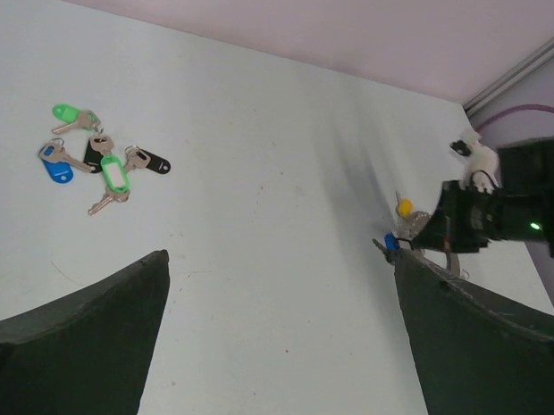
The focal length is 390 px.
How far does the camera sit from the surface at (14, 246) (metres)?
0.38
what depth is the surface at (312, 233) at
(Unit: metres)
0.55
If I'm looking through this camera, how far away is the surface at (101, 177) (metres)?
0.45
Answer this for the image: the surface at (513, 87) closer to the camera than the surface at (36, 399)?
No
What's the length of the vector from the surface at (36, 399) to the surface at (312, 233) (metres)?
0.49
